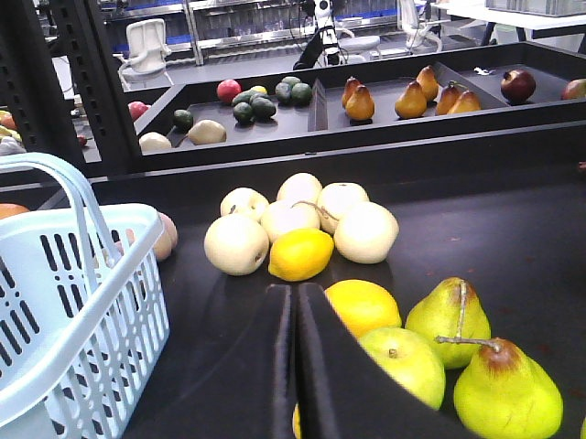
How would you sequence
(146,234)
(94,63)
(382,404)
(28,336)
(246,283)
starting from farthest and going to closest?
(94,63), (246,283), (28,336), (146,234), (382,404)

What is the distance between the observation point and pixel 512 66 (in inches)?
58.93

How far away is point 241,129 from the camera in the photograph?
1.239 meters

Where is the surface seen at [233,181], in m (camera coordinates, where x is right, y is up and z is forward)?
(-0.102, 0.044, 0.812)

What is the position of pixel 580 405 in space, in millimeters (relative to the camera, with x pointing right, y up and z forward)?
(242, -167, 379)

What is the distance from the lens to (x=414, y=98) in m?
1.109

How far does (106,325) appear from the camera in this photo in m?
0.366

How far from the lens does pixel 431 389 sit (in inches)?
13.69

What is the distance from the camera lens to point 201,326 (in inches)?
20.93

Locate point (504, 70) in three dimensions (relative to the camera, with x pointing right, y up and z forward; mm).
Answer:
(678, 431, 1450)

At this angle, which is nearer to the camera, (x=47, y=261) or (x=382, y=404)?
(x=382, y=404)

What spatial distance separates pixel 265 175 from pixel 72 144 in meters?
0.387

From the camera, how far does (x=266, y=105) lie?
1265mm

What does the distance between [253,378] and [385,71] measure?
1.554 meters

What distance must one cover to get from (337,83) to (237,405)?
5.054 feet

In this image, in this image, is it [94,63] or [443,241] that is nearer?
[443,241]

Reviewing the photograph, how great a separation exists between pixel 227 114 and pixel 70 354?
3.789 ft

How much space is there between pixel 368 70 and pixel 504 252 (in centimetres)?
106.3

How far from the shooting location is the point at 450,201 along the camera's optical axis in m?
0.728

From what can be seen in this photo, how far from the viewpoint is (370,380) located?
0.075 meters

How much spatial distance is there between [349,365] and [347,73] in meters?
1.529

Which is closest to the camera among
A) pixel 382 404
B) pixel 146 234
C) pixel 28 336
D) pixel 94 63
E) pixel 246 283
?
pixel 382 404

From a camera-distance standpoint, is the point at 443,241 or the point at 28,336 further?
the point at 443,241
